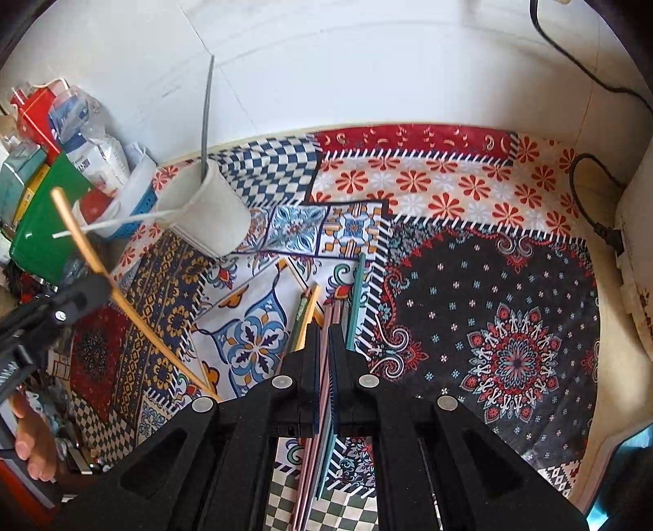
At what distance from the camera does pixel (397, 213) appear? 251 mm
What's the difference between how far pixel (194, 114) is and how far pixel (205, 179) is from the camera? 75 mm
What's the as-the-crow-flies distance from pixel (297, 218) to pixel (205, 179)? 116 mm
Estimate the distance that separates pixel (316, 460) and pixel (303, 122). 378 mm
